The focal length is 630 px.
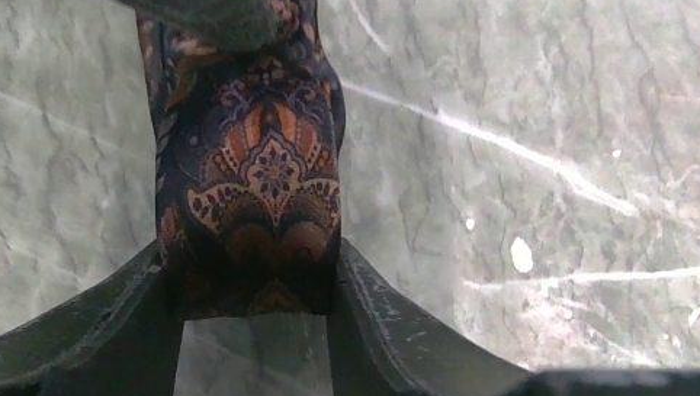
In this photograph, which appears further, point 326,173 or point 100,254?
point 100,254

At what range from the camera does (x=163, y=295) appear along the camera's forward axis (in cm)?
11.4

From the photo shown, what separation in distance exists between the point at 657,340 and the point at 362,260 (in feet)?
0.297

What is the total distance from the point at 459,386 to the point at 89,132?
0.413 feet

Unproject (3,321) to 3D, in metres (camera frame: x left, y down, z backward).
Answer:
(0.088, 0.031, -0.151)

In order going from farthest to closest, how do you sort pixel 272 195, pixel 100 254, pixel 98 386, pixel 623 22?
pixel 623 22 → pixel 100 254 → pixel 272 195 → pixel 98 386

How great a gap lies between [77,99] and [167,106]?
40mm

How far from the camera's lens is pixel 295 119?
0.130 m

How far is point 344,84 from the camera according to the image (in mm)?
168

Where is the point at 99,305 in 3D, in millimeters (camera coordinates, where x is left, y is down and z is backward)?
(39, 17, -94)

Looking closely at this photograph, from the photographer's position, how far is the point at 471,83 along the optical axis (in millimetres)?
172

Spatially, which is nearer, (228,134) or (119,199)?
(228,134)

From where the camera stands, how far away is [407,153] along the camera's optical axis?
16.8cm

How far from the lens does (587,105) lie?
175mm

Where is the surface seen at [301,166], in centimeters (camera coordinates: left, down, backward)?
(1.0, -0.7, -12.8)

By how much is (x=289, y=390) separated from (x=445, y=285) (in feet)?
0.156

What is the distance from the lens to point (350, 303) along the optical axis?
0.103 meters

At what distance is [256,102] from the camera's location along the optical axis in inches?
5.09

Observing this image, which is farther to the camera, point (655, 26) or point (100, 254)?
point (655, 26)

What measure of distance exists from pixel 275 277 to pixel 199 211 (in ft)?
0.067

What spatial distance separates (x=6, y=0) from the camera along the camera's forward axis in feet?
0.526

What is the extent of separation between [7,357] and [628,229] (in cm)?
15.1

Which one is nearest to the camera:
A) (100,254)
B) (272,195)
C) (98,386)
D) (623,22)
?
(98,386)
